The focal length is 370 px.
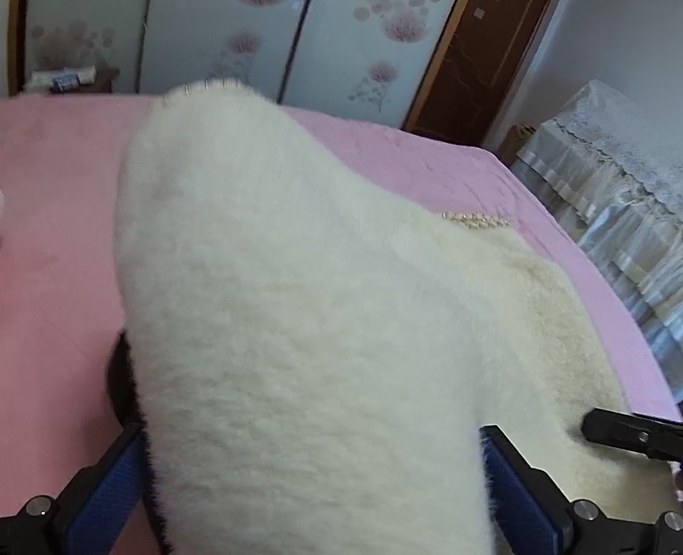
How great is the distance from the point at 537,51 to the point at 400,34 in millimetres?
1533

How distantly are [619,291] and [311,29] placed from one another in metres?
1.790

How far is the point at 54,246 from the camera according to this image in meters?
0.439

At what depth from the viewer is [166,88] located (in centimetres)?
147.8

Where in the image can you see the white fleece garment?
(310, 348)

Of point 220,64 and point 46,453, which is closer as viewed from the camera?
point 46,453

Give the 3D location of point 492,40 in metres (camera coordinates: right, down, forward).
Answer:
(1.169, -1.827, 2.232)

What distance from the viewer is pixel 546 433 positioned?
0.163 m

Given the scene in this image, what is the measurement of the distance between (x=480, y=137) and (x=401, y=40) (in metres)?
1.556

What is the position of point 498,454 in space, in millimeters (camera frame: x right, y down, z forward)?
(45, 47, 88)

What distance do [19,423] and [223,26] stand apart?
171.4 centimetres

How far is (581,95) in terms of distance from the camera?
160.6 centimetres

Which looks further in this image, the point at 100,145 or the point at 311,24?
the point at 311,24

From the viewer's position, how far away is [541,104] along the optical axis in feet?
7.637

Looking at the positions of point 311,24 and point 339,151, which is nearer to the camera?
point 339,151

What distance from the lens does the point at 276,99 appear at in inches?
67.02

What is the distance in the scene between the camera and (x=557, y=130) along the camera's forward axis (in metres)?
1.665

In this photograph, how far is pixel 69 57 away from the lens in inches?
45.99
